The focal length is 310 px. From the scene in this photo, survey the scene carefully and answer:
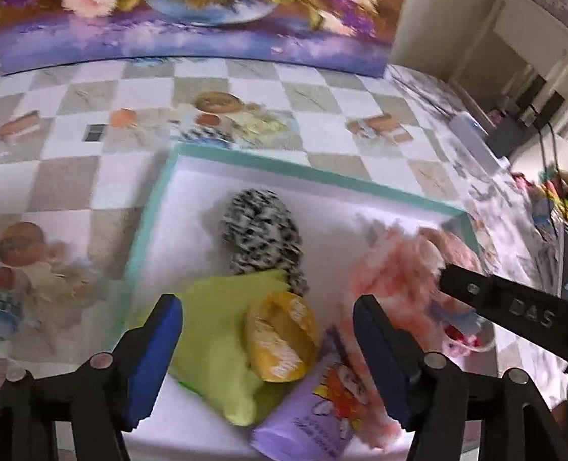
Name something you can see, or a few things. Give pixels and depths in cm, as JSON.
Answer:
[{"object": "lime green cloth", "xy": [217, 327], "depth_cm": 15.5}]

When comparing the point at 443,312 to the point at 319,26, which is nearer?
the point at 443,312

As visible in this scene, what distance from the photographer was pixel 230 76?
34.6 cm

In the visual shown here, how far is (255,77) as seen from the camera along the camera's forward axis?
0.357 metres

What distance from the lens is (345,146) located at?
331mm

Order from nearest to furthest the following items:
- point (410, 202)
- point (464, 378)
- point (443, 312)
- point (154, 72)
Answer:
point (464, 378) → point (443, 312) → point (410, 202) → point (154, 72)

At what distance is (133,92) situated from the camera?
0.295 metres

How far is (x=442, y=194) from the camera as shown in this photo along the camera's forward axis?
340 mm

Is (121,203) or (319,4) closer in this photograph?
(121,203)

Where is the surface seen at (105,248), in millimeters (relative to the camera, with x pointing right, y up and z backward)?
(-134, -15, -206)

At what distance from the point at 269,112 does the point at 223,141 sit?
0.240 ft

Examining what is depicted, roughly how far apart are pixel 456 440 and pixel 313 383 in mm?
118

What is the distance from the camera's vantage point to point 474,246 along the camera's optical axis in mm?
272

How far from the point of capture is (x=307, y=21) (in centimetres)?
35.7

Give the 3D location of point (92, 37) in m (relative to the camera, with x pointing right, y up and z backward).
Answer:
(-0.244, 0.249, -0.286)

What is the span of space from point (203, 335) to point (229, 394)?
34 millimetres

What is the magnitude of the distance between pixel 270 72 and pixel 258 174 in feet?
0.632

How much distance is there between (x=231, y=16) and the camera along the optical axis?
0.328 m
